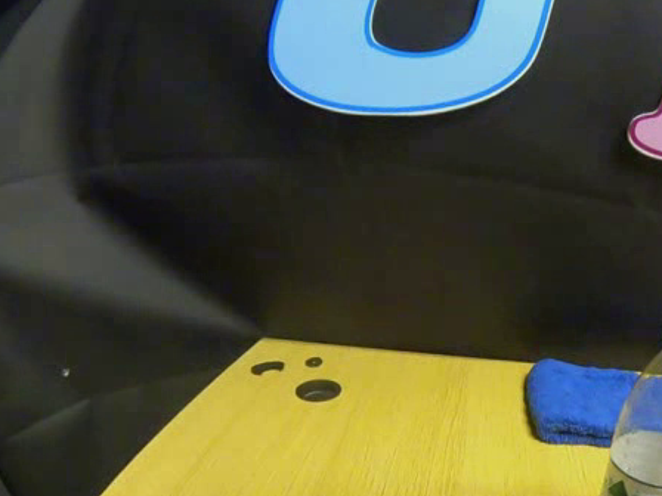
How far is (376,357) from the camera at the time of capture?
60.4 centimetres

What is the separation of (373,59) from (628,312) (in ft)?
1.45

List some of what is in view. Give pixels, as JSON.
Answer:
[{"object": "water bottle", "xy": [656, 471]}]

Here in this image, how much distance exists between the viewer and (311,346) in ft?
2.12

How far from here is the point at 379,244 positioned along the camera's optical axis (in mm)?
550

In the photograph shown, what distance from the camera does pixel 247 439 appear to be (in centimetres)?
44.1

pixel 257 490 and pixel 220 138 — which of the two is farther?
pixel 220 138

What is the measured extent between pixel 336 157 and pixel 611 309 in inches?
14.99

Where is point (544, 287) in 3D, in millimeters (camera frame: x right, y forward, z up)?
(245, 502, -48)

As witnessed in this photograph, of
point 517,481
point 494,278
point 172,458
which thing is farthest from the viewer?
point 494,278

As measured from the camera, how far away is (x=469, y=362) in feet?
1.89

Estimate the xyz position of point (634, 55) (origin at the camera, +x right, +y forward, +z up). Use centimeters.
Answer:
(26.9, 38.5, 24.9)

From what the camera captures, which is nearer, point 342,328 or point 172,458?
point 172,458

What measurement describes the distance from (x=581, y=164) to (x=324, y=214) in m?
0.29

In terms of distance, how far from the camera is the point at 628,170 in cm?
42.7

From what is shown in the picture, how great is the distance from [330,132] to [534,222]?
255mm

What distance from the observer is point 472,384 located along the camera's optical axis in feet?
1.71

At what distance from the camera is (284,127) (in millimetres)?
534
